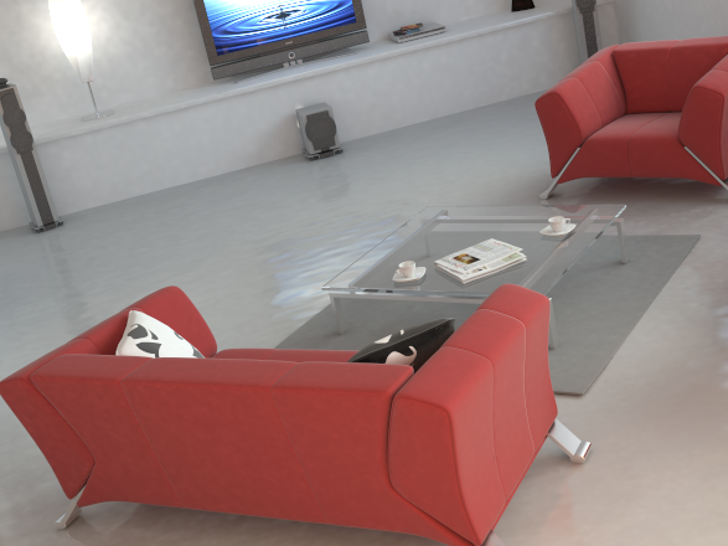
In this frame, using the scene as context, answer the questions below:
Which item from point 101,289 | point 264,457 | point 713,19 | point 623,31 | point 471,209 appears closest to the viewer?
point 264,457

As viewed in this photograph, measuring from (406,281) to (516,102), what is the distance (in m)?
4.49

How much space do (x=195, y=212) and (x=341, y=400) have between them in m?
5.04

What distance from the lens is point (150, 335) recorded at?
13.6ft

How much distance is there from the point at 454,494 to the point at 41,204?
19.5ft

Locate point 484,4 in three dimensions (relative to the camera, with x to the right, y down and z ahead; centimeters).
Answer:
(107, -238, 969)

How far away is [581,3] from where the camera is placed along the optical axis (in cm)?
891

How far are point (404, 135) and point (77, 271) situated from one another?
2952 millimetres

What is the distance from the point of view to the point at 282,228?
7298 millimetres

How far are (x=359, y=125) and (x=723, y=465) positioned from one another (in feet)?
19.2

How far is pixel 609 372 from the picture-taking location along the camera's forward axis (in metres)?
4.54

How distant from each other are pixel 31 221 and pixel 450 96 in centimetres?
357

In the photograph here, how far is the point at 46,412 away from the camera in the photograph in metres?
3.93

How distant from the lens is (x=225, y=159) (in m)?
8.98

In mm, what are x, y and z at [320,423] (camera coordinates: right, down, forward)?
(-132, 458, 3359)

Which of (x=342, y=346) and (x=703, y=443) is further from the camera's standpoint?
(x=342, y=346)

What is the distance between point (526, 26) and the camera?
922 centimetres

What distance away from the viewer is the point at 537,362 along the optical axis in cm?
384

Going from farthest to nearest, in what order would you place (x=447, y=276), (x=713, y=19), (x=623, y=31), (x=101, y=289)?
(x=623, y=31) > (x=713, y=19) > (x=101, y=289) > (x=447, y=276)

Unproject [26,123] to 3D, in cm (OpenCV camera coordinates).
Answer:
(-252, -112, 826)

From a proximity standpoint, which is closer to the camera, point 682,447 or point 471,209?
point 682,447

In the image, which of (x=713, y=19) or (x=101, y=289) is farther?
(x=713, y=19)

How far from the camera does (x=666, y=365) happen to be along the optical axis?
4496mm
